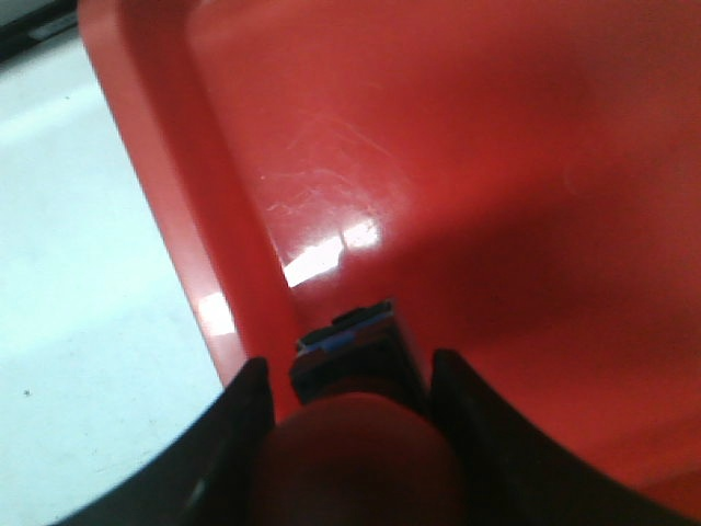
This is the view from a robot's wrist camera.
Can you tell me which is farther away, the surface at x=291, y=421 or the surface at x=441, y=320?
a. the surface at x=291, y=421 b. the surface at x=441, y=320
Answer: b.
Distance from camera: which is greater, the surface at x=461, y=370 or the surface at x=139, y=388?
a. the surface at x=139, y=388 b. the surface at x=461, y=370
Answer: a.
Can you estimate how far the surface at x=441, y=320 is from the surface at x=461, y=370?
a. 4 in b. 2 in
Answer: a.
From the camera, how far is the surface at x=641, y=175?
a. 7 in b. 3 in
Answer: a.
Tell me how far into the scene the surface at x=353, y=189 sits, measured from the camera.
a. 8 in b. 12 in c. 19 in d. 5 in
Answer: a.
